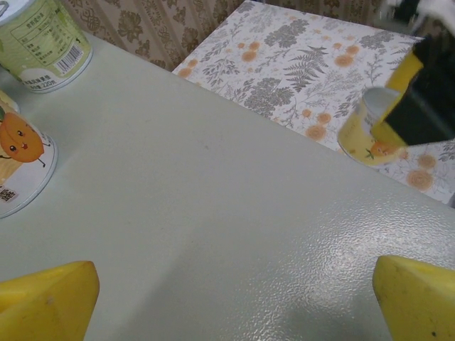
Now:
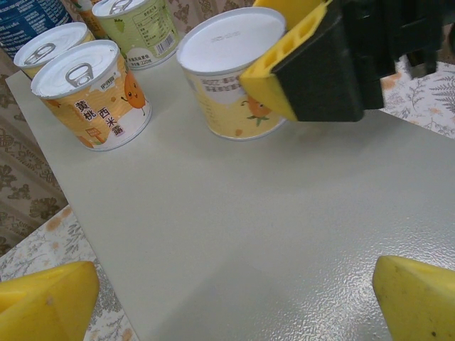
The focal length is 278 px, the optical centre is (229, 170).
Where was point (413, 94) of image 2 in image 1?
[371, 70]
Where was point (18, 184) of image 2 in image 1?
out of view
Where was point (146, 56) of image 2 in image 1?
[47, 77]
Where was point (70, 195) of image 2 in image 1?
out of view
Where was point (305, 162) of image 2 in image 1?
[241, 230]
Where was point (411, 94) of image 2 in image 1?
[369, 71]
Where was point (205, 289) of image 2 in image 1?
out of view
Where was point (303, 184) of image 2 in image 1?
[239, 265]
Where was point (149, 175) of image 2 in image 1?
[53, 255]
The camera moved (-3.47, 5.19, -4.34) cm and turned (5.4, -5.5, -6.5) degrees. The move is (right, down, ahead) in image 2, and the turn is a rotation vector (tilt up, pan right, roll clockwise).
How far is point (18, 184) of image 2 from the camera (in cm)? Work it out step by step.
Same point in image 1: out of view, so can't triangulate
Depth ≈ 62.9 cm
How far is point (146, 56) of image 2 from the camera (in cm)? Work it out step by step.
Same point in image 1: (47, 77)
Lens distortion: small
Without the rotation = (47, 77) rotated by (-5.4, 5.5, 6.5) degrees = (96, 93)
Disparity in x = 96 - 146 = -50 px
Pixels from centre = 96 - 229 = -133 px
Depth = (focal length × move right - pixels from centre × move ahead) / disparity = (278 × (-3.47) - (-133) × (-4.34)) / (-50) = (-964.66 - 577.22) / (-50) = -1541.88 / (-50) = 30.8 cm
